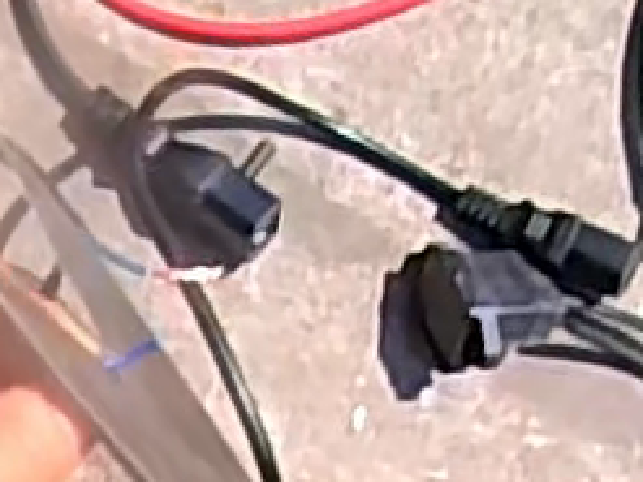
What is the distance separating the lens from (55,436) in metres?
0.322

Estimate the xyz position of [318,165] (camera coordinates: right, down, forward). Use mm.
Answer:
(-1, -23, 532)

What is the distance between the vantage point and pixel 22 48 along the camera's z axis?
0.532m

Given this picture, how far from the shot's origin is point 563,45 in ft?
1.790

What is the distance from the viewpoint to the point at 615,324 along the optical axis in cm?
52.3

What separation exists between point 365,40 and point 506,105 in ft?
0.155

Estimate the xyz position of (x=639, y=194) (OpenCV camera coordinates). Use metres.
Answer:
(0.095, -0.014, 0.537)

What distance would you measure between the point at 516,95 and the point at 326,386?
0.108 metres

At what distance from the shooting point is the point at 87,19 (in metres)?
0.534

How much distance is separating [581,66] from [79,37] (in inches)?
6.09

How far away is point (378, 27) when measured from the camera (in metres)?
0.541

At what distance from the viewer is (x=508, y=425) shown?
525mm

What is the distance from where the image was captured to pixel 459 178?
0.536 meters

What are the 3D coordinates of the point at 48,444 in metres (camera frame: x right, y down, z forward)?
(-0.051, 0.038, 0.320)

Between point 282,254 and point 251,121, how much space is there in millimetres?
42

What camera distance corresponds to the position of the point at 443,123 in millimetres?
539
